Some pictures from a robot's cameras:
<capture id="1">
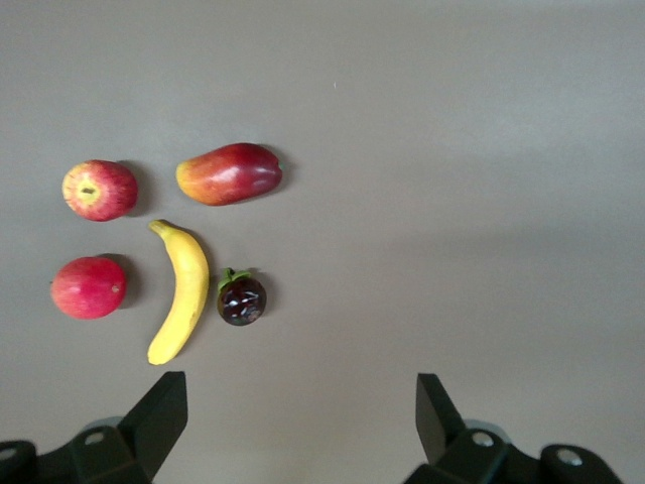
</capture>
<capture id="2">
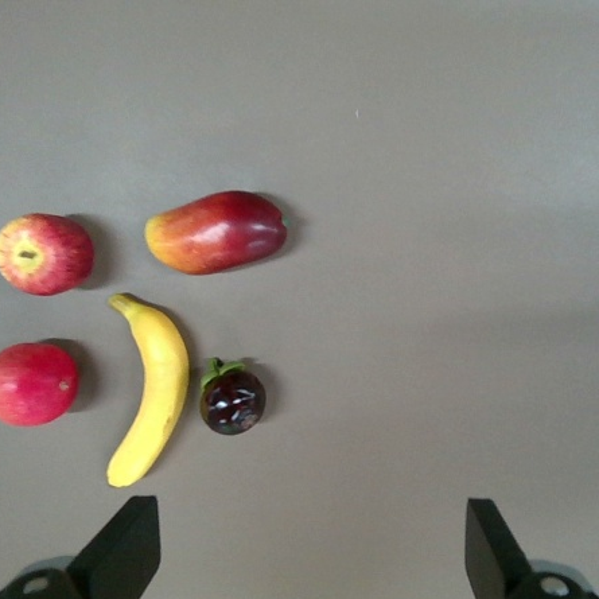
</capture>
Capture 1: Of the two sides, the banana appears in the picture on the left.
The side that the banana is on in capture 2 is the left.
